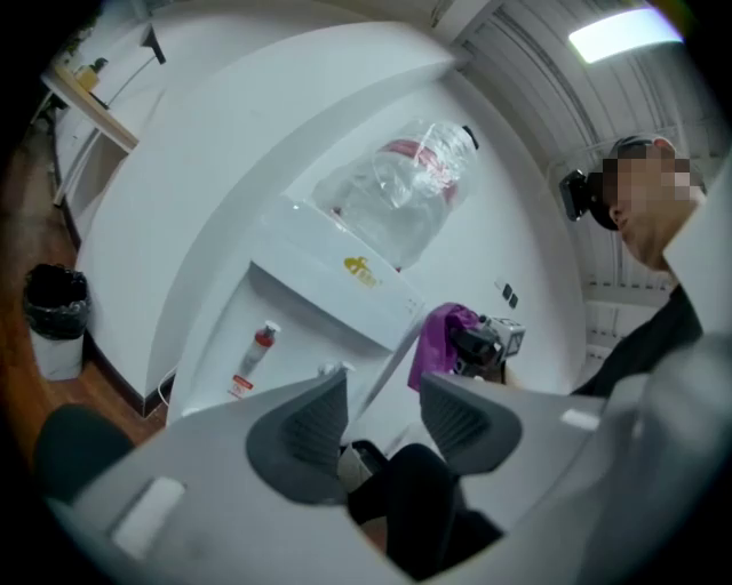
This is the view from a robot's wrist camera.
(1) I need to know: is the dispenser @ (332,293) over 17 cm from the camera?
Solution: yep
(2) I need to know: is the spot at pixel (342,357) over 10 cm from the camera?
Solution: yep
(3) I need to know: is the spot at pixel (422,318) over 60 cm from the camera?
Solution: nope
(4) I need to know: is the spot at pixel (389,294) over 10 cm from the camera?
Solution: yep
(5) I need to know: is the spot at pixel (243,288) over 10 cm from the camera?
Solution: yep
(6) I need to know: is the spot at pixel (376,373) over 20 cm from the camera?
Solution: yep
